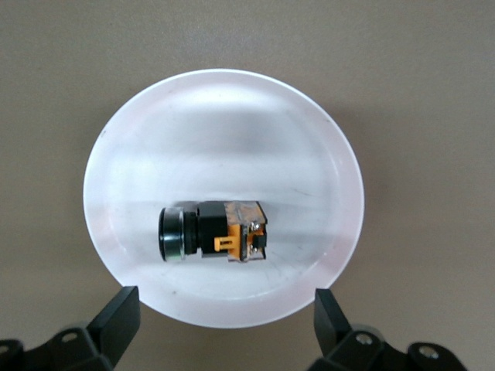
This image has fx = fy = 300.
Query: Let me know the depth of the plate.
(A) 0.196 m
(B) 0.104 m
(C) 0.029 m
(D) 0.055 m
Result: (A)
Query: Width across the plate, please.
(A) 0.119 m
(B) 0.078 m
(C) 0.182 m
(D) 0.051 m
Result: (C)
Query: I'd like the distance from the camera to the switch.
(A) 0.187 m
(B) 0.095 m
Result: (A)
